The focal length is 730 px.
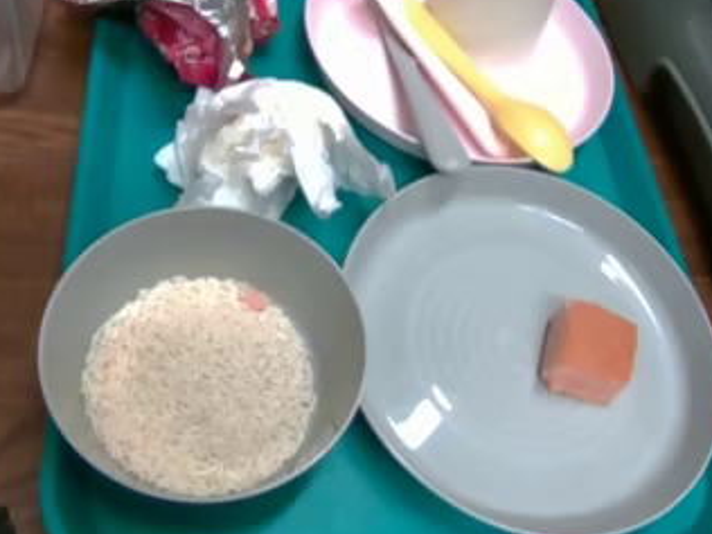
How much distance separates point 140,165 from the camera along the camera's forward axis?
36.0 centimetres

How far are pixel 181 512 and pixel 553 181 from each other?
0.24 m

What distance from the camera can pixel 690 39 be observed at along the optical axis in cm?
42.2

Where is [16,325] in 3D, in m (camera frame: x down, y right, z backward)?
(0.025, -0.143, -0.311)

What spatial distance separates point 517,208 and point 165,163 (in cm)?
17.8

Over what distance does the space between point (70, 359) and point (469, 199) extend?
20.5 cm

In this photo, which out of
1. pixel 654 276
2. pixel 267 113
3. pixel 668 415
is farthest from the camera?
pixel 654 276

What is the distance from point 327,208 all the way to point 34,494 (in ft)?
0.53

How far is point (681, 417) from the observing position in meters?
0.34

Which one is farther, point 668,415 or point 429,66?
point 429,66

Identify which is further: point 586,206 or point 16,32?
point 586,206

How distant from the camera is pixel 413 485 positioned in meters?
0.30

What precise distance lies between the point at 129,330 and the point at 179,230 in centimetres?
4.6

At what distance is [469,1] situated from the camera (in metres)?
0.41

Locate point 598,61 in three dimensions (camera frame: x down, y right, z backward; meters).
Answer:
(-0.123, 0.146, -0.440)

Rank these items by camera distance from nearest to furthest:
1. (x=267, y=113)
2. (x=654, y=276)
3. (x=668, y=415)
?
(x=267, y=113)
(x=668, y=415)
(x=654, y=276)

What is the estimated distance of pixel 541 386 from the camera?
0.34 m

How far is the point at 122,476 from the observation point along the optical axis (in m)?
0.26

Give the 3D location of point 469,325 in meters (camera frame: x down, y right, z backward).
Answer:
(0.028, 0.054, -0.345)

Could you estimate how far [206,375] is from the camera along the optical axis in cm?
30.2

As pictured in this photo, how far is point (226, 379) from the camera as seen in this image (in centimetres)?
30.3

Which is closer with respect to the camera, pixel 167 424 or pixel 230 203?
pixel 167 424

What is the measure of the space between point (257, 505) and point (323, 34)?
255mm
